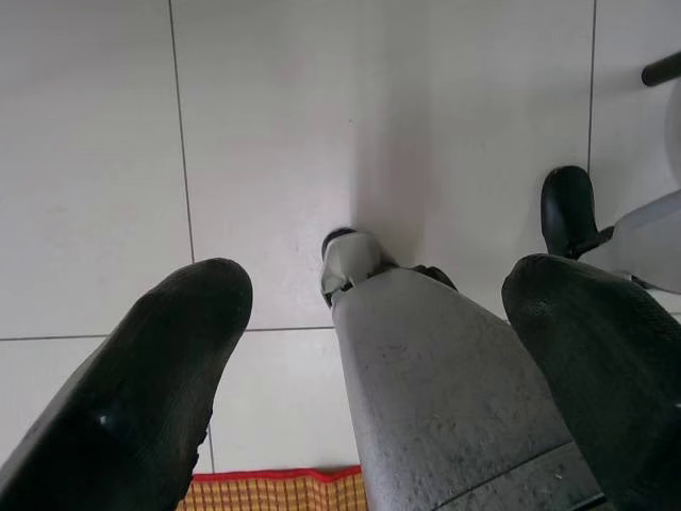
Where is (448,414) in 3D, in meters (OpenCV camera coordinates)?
(0.028, 0.044, 0.116)

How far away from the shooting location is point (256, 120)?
1.945ft

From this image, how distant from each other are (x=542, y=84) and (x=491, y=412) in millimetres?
606

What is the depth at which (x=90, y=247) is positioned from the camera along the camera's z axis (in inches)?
24.29

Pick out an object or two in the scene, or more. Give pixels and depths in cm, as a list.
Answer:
- pale tiled floor (267, 128): 59.3 cm

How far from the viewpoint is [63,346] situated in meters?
0.639

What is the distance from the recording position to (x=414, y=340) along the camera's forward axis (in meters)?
0.157

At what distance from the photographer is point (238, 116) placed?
0.593 meters

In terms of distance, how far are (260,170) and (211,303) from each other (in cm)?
53.6

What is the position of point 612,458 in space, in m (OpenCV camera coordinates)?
(0.043, 0.033, 0.069)

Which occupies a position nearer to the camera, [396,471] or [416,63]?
[396,471]

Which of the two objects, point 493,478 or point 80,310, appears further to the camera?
point 80,310

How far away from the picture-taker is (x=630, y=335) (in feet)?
0.214

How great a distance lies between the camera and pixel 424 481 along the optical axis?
0.101 metres

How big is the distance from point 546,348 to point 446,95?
0.578 m

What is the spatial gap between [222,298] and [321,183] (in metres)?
0.521

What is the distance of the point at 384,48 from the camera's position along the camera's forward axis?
0.588 m

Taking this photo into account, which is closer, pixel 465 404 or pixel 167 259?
pixel 465 404
